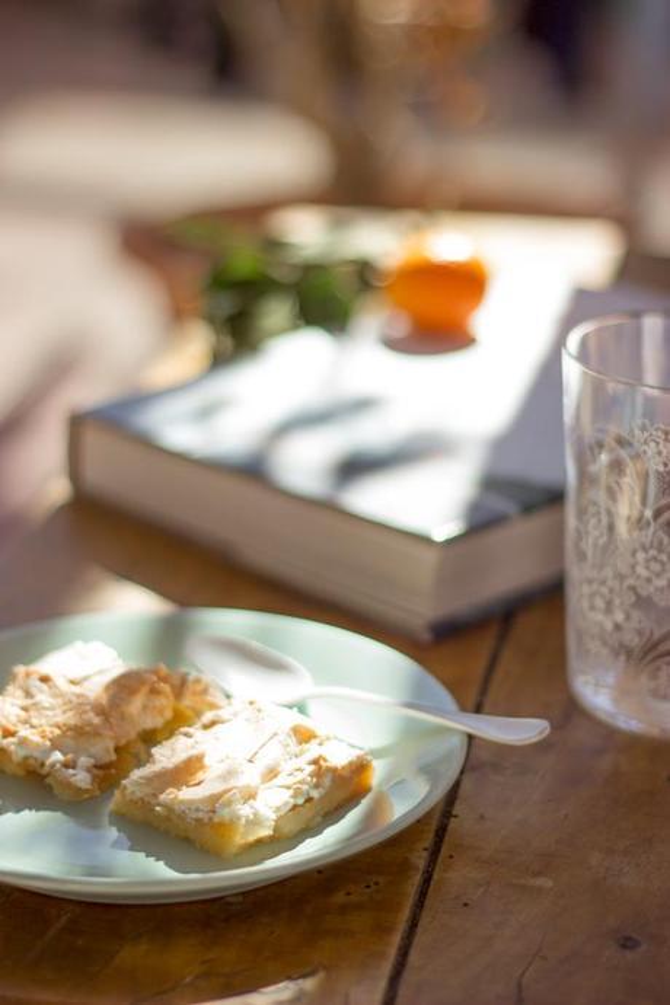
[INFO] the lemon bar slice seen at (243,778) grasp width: 4.9 cm
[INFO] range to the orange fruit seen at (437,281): 131.6 cm
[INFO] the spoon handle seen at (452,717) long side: 8.4 cm
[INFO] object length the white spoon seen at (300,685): 13.8 cm
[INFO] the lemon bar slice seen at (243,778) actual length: 8.7 cm
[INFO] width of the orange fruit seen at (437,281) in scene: 5.3 cm
